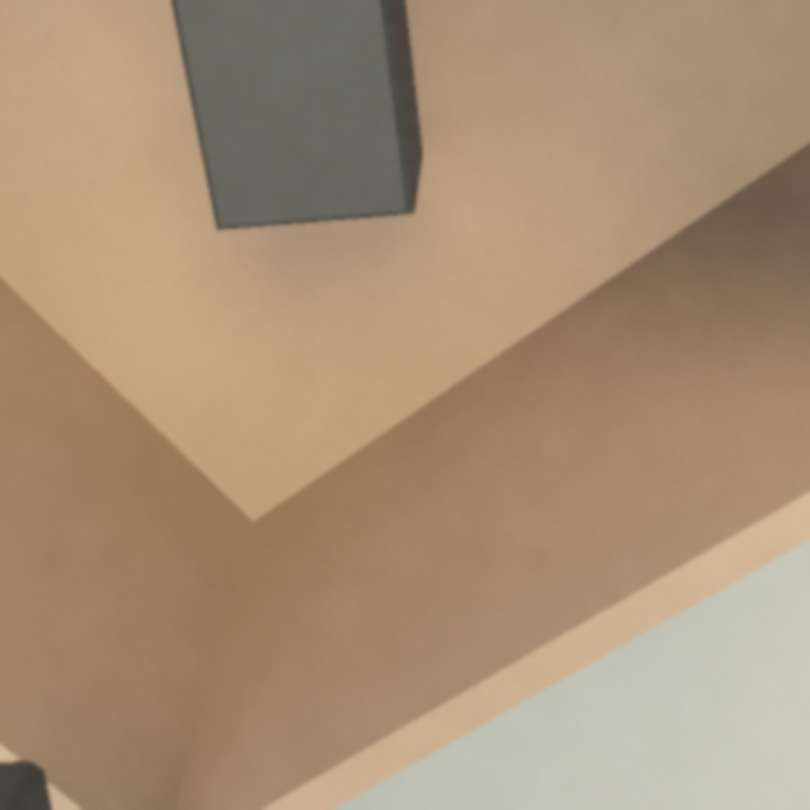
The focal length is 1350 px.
To center the spot at pixel (534,212) on the tool axis, the gripper moves 0.012 m right and 0.028 m up.
Along the gripper's pointing direction, the bin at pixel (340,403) lies ahead of the fingertips by 0.079 m.
In its own frame, the gripper should go toward the spot at pixel (30,529) by 0.049 m left and 0.001 m up.
The lateral move that lines the hand up with the bin is 0.014 m left.
